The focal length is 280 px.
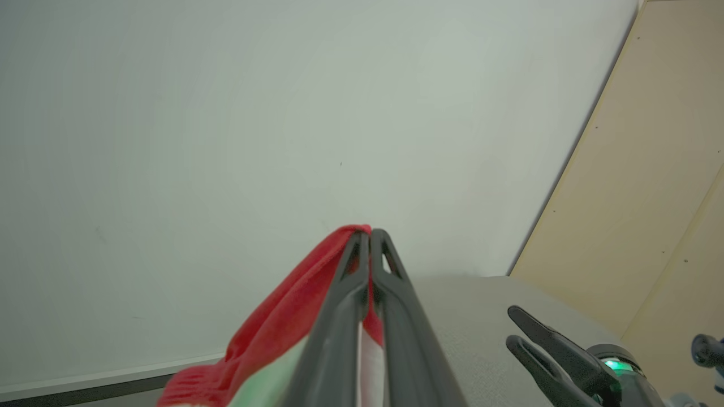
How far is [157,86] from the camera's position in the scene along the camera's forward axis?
16.16 inches

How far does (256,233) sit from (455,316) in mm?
502

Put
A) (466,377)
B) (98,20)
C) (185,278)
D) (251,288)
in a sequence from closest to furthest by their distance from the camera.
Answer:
(98,20) < (466,377) < (185,278) < (251,288)

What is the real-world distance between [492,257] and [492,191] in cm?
41.2

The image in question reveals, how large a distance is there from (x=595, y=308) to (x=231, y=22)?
1.698m

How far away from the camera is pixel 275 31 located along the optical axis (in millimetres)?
477

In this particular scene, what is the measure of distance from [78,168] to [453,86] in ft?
2.766

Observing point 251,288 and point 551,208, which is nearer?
point 251,288

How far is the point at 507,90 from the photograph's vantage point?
3.055 ft

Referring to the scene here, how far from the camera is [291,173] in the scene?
59.5cm

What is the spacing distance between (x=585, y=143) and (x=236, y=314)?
1.659 meters

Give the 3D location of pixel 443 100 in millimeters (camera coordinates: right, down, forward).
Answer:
(228, -326, 779)

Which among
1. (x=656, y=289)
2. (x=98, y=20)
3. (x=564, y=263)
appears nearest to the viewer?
(x=98, y=20)

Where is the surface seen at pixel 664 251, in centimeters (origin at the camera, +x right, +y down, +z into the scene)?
(126.2, 15.5, 109.0)

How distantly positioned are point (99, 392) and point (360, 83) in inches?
32.88

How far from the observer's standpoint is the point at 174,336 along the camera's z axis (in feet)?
1.881

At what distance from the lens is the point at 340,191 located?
0.692m

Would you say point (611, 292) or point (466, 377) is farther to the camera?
point (611, 292)

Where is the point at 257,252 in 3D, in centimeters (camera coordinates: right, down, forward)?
(-23.7, 8.4, 61.8)

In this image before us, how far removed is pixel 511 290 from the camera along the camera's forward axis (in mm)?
968

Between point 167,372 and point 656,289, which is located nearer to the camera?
point 167,372

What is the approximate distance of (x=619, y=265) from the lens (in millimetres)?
1196

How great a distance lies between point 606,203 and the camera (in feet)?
4.100
